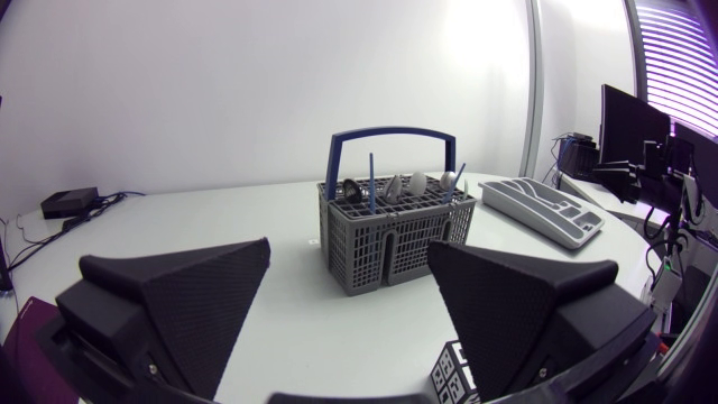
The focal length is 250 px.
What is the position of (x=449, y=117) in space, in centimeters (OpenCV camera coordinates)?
(41.8, -27.3, 97.4)

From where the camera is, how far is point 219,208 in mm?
579

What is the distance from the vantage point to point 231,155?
723 mm

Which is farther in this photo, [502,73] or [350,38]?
[502,73]

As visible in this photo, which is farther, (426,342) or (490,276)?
(426,342)

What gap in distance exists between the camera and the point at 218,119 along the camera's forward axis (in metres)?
0.675

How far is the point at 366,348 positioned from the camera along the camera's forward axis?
0.239m

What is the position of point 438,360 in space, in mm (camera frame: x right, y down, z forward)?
(84, 167, 186)

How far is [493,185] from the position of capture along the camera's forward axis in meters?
0.680

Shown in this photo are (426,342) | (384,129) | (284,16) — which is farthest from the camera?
(284,16)

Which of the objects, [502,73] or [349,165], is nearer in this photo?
[349,165]

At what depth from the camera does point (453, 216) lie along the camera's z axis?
0.342 metres

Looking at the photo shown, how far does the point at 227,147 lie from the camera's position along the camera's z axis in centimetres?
71.0

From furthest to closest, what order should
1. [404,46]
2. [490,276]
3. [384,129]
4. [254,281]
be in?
1. [404,46]
2. [384,129]
3. [254,281]
4. [490,276]

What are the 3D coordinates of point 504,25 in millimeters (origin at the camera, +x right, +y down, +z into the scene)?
(804, -815, 942)

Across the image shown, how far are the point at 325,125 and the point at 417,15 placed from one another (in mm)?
562

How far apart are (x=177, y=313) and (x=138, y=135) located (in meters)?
0.833

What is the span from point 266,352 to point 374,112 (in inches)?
30.72

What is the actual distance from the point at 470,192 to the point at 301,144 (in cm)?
56.6

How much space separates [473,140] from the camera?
106.7 centimetres

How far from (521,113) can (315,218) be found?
4.210 ft

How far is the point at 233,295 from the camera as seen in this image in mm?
71
